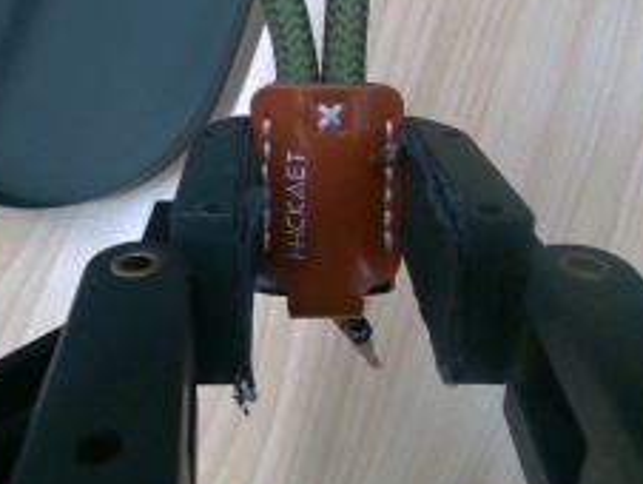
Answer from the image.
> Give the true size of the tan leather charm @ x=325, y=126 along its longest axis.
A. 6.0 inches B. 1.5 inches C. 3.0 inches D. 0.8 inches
B
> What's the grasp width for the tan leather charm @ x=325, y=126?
0.8 inches.
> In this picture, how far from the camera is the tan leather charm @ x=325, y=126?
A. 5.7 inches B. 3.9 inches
B
